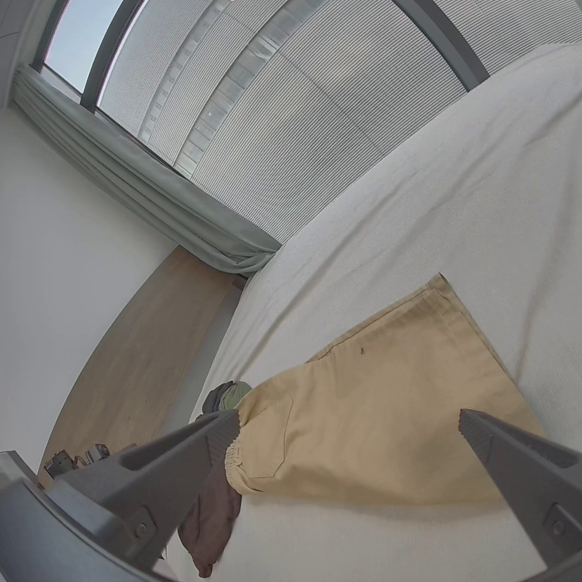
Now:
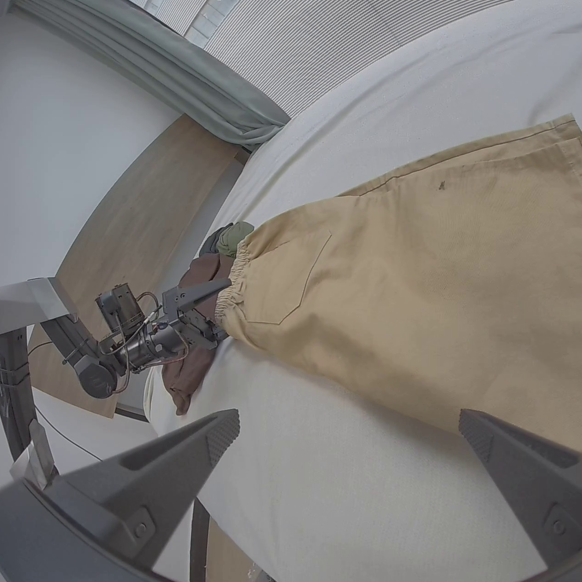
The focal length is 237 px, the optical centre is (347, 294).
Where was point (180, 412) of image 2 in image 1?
[203, 575]
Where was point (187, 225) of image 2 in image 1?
[189, 361]
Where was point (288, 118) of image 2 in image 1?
[278, 244]
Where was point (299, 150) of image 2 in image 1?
[289, 304]
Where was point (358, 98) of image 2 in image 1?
[339, 243]
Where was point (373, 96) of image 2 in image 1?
[354, 245]
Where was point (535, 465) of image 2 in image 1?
on the gripper
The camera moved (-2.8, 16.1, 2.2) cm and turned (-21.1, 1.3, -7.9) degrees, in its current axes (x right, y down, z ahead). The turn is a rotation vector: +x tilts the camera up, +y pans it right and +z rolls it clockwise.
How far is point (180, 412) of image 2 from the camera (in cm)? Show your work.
Match in image 1: (203, 575)
Lens distortion: too large to triangulate
Estimated depth: about 38.1 cm
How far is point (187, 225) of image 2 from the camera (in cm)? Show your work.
Match in image 1: (189, 361)
Lens distortion: too large to triangulate
Estimated depth: about 92.8 cm
